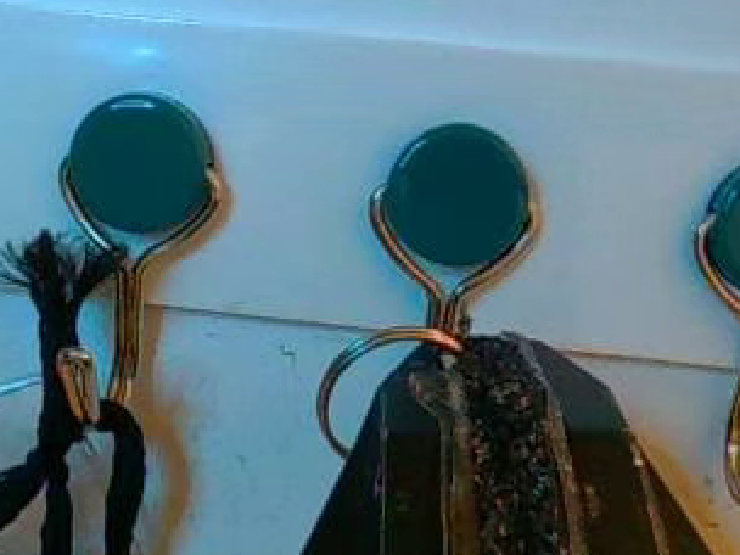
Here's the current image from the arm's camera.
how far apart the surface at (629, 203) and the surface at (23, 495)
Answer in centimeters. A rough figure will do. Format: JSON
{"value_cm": 9}

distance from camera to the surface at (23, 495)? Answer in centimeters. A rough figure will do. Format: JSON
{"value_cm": 13}

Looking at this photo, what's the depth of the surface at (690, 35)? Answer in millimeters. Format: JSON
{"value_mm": 123}

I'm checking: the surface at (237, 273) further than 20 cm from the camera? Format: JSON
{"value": false}

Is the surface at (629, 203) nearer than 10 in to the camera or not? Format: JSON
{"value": true}

